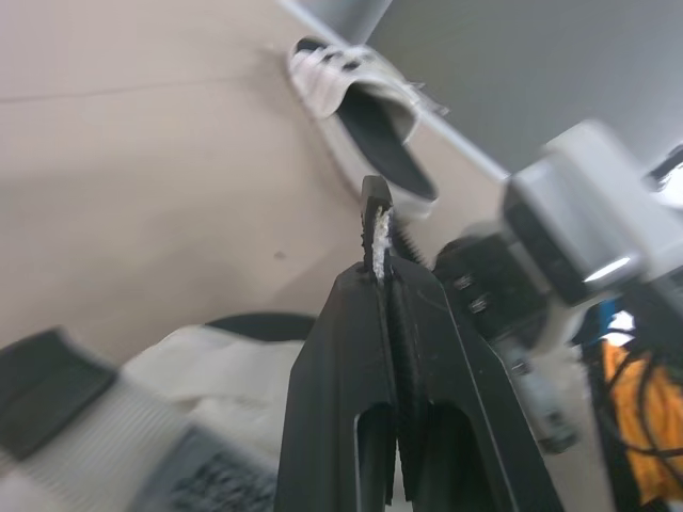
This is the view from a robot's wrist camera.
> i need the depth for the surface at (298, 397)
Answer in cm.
~6 cm
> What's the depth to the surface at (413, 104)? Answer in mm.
~404 mm
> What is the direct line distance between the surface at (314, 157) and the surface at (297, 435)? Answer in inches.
~13 in
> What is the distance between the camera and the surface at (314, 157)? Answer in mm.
~362 mm
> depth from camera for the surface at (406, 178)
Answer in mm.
~351 mm
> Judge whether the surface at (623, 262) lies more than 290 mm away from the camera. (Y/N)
N
